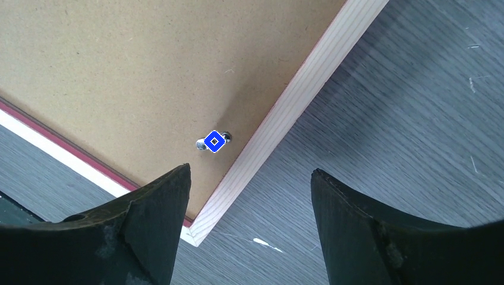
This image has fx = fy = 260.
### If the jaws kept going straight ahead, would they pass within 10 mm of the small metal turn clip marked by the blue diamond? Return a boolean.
false

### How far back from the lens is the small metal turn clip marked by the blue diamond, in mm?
160

